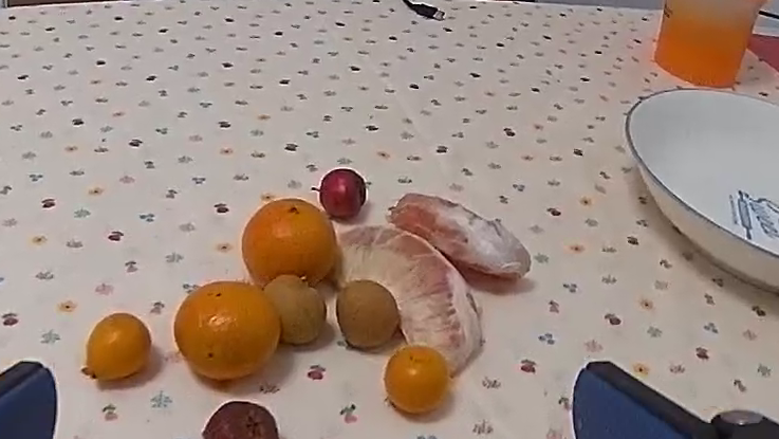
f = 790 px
Which side edge, right or left, could the white plate @ <776, 194> reach only after the longer sideways trip?
Answer:
Left.
To set a sponge in the same half of the image as the big orange @ <223, 327>, should the robot put it in the right or left half?
Answer:
Left.
